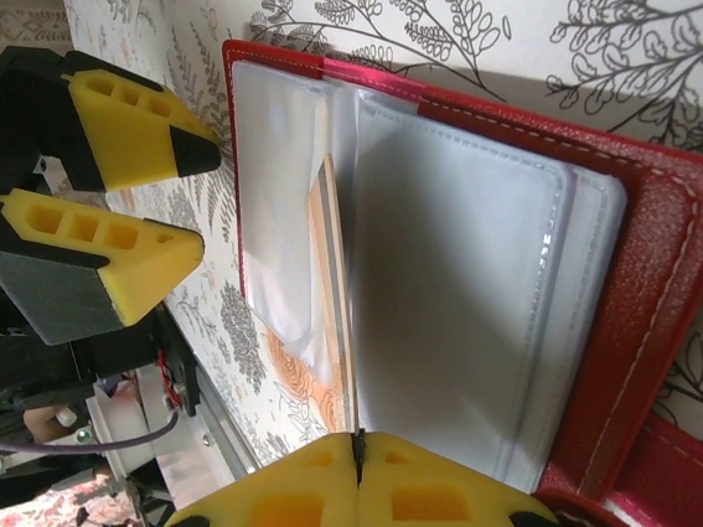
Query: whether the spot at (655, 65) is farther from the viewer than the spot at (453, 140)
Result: No.
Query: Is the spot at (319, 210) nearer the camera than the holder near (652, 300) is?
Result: No.
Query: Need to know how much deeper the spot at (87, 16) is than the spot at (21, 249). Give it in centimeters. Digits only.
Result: 27.4
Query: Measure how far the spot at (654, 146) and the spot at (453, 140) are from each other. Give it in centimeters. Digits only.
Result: 3.5
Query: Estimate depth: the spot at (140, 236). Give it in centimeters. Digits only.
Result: 16.8
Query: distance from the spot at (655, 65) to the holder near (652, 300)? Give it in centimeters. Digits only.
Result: 3.3
